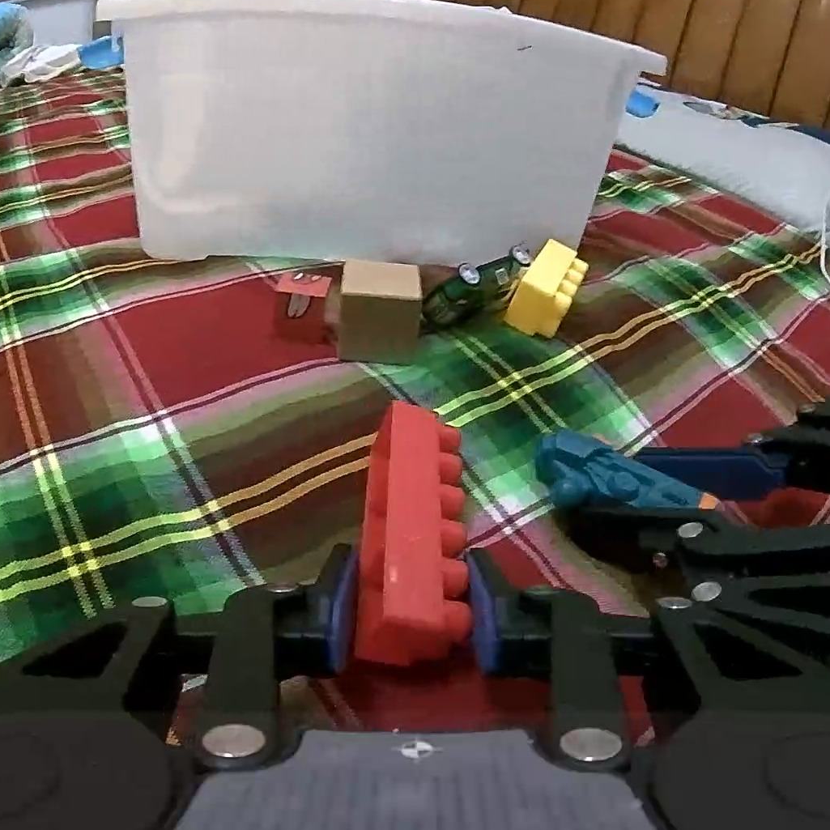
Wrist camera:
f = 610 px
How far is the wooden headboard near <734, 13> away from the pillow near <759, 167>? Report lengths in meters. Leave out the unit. 0.460
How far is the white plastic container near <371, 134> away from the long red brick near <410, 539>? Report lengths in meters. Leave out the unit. 0.197
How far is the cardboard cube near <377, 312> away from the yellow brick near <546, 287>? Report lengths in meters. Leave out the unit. 0.074
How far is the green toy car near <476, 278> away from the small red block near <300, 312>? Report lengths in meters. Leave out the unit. 0.070
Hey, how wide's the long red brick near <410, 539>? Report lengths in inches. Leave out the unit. 1.0
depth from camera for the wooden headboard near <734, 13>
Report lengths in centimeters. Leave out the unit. 70.6
